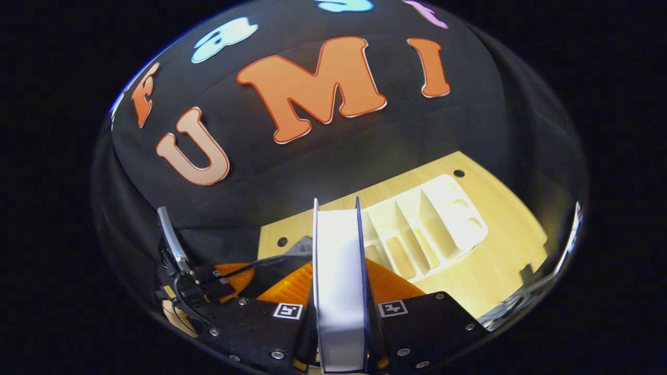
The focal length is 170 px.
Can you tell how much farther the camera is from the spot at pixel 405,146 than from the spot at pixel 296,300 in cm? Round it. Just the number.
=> 50
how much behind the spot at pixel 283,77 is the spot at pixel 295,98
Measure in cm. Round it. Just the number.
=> 6
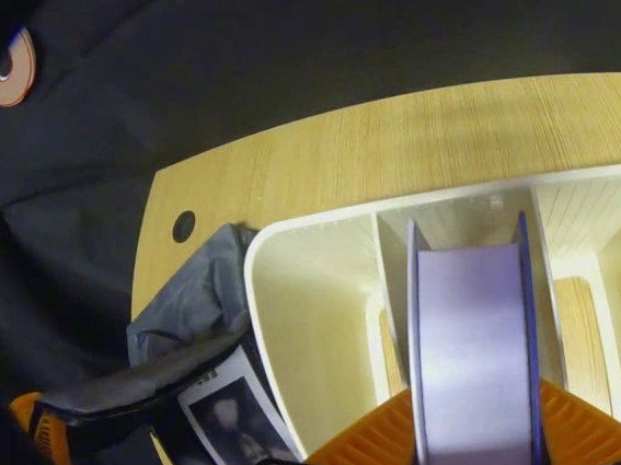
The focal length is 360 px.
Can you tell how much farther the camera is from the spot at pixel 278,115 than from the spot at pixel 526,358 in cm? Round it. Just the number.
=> 41
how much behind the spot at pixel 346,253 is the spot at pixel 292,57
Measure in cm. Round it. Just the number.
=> 12
